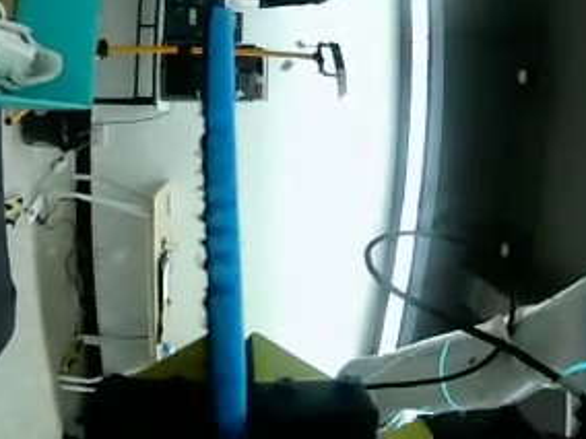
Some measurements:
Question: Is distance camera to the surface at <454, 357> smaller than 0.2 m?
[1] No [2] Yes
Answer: 1

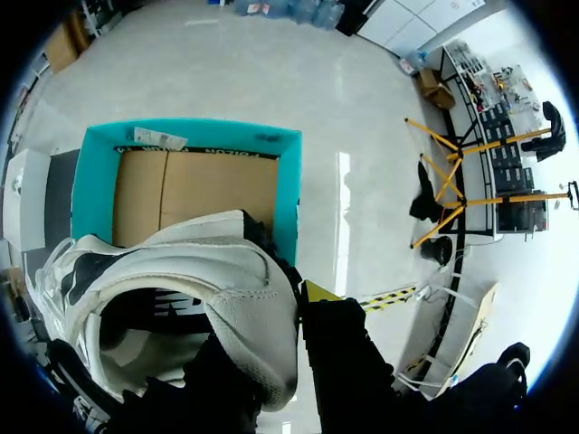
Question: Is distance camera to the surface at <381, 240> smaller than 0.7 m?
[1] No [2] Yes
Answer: 1

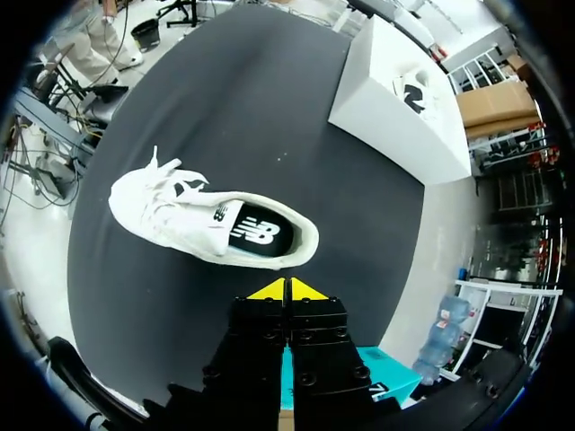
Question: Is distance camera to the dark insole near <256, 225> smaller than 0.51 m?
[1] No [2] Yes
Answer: 2

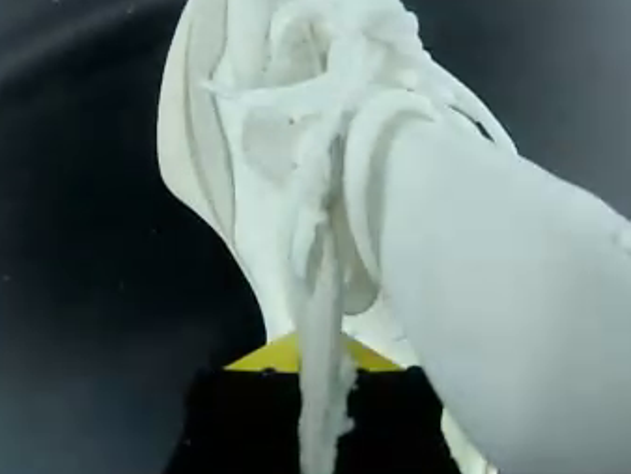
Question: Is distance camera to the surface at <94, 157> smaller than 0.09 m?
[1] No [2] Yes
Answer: 1

